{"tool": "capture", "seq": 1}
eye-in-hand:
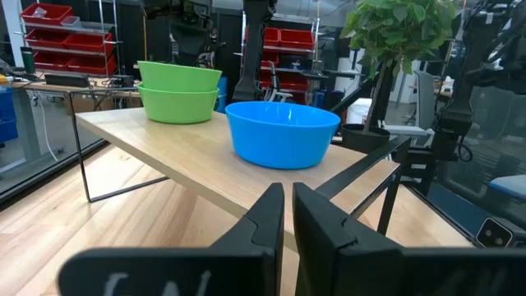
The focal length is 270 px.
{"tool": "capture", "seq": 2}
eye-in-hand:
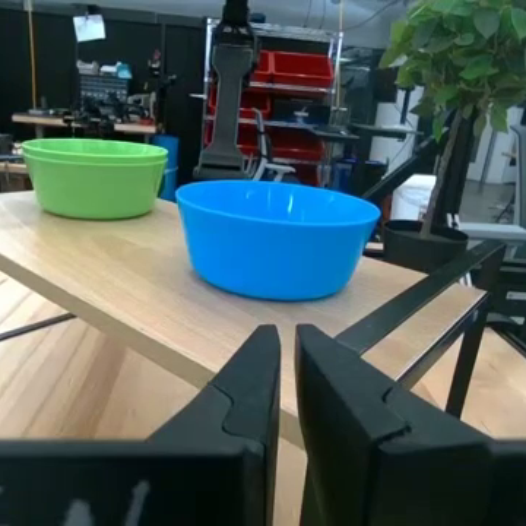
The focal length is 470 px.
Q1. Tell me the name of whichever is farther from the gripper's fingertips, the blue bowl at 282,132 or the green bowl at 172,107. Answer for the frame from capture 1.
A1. The green bowl

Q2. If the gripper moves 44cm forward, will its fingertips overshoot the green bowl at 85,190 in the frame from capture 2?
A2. Yes

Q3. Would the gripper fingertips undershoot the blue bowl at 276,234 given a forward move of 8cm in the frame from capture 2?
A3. Yes

